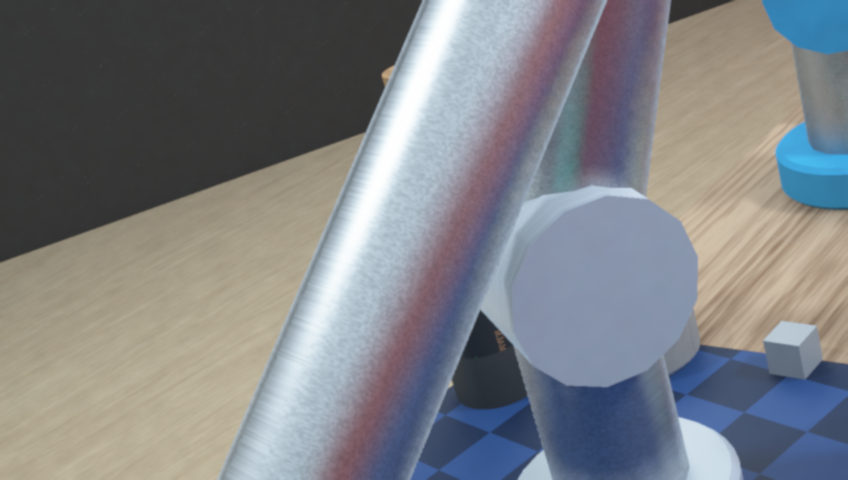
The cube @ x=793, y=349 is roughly 3.5 cm across.
